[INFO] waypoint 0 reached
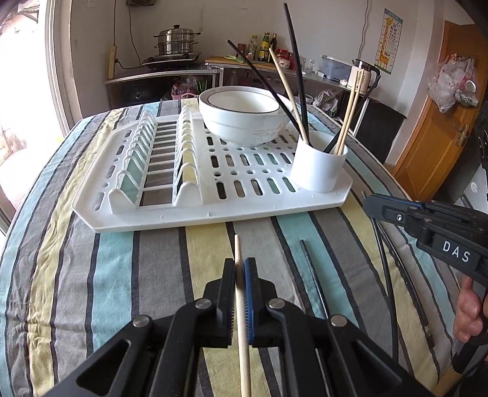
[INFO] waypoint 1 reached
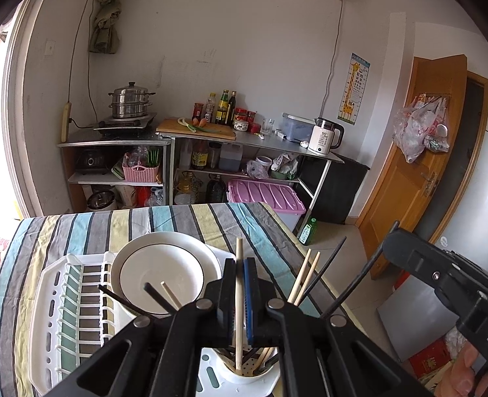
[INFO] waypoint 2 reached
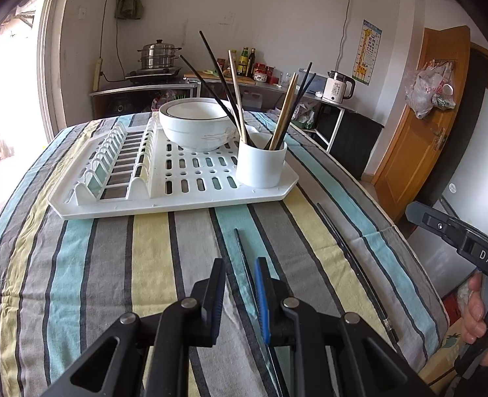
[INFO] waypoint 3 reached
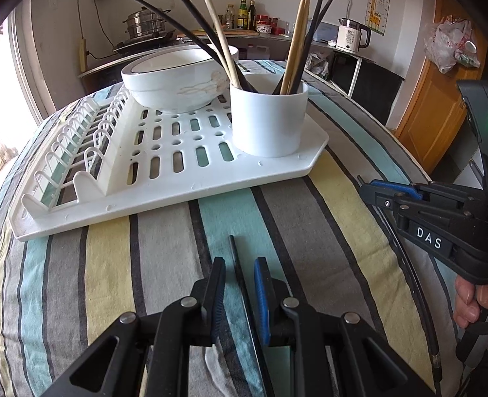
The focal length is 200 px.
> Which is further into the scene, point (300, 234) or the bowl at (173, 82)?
the bowl at (173, 82)
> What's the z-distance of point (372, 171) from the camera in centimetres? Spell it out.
nineteen centimetres
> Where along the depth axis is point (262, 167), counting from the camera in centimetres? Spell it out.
sixteen centimetres
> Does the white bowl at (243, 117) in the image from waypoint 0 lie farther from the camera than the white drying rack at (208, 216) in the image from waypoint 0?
yes
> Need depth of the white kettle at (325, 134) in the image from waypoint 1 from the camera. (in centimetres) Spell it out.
one hundred fifteen centimetres
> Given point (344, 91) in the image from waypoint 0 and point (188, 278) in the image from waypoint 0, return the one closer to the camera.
point (188, 278) in the image from waypoint 0
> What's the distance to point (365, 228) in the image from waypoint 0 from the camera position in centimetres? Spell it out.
twenty-four centimetres
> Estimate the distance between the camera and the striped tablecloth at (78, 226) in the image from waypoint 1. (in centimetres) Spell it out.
thirty-four centimetres
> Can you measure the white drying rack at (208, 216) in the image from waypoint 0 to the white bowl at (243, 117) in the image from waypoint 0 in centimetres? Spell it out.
fourteen centimetres
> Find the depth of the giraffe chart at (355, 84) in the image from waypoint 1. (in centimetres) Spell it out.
one hundred forty-one centimetres
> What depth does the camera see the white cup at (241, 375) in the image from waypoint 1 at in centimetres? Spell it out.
fifteen centimetres
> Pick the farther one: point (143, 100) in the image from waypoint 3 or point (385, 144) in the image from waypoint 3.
point (385, 144) in the image from waypoint 3
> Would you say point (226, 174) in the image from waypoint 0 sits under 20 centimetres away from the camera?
no
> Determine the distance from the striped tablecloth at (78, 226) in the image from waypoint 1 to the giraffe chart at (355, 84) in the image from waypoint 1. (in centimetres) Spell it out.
two hundred six centimetres
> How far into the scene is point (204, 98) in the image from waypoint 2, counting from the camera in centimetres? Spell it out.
thirty-nine centimetres
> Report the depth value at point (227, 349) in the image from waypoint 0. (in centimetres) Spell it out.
thirteen centimetres
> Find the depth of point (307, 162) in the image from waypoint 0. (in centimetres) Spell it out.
twenty-four centimetres
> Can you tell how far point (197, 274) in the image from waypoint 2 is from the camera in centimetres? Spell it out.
eighteen centimetres
